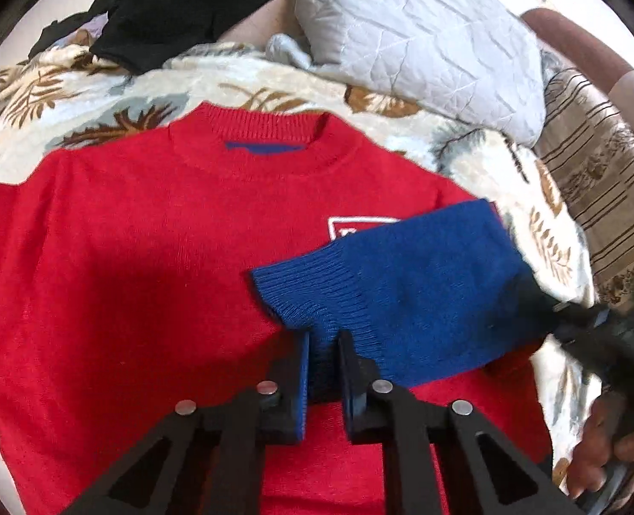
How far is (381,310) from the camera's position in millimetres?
135

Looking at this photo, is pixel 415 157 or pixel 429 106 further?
pixel 429 106

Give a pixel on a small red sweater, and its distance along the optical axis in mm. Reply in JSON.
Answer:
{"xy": [149, 254], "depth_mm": 116}

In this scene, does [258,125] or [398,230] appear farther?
[258,125]

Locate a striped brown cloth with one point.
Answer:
(597, 168)

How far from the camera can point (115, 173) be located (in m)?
0.126

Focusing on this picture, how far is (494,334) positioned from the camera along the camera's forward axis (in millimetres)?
127

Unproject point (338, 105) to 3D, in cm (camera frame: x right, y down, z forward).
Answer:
(2.3, -16.8, 25.3)

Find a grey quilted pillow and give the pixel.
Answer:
(427,48)

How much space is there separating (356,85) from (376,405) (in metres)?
0.322

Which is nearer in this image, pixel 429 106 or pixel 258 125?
pixel 258 125

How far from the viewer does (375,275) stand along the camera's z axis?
5.72 inches

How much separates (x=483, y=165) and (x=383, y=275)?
0.288 m

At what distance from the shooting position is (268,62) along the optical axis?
0.252 metres

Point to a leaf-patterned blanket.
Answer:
[107,91]

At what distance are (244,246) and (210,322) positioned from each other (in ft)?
0.145

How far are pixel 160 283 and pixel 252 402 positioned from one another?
8.1cm

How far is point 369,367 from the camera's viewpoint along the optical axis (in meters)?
0.088

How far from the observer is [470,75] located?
0.267 meters

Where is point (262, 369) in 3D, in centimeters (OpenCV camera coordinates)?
(-2.6, 5.2, 11.4)

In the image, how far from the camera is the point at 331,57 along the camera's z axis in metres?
0.234
